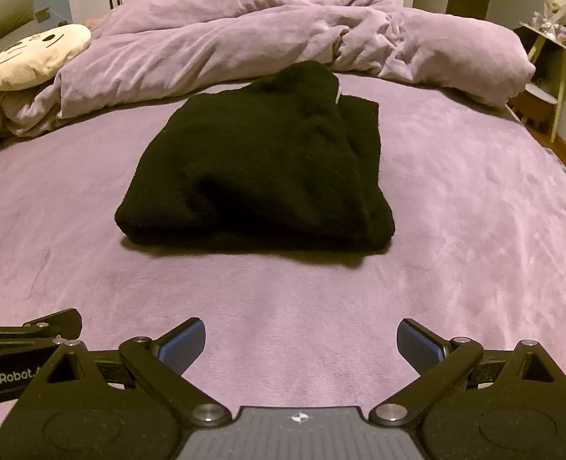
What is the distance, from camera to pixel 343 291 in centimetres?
27.3

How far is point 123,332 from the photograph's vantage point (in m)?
0.25

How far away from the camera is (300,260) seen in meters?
0.30

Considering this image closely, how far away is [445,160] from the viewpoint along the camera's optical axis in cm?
40.7

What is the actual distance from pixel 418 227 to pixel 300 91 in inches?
9.13

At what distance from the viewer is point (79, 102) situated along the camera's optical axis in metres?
0.54

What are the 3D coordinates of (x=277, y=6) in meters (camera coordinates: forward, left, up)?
(0.755, 0.025, 0.672)

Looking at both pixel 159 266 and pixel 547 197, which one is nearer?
pixel 159 266

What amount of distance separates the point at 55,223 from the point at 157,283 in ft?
0.72

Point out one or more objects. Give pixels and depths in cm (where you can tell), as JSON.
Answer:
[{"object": "small shelf", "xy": [553, 59]}, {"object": "bunched purple duvet", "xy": [275, 30], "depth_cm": 55.0}]

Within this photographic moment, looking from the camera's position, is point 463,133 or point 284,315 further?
point 463,133

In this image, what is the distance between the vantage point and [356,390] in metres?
0.21

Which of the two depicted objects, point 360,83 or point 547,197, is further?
point 360,83

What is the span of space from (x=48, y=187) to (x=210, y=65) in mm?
387

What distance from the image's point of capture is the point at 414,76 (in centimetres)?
56.8

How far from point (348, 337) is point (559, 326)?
0.24 m

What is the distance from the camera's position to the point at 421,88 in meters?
0.57

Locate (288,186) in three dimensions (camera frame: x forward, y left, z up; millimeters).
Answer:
(277, -5, 39)
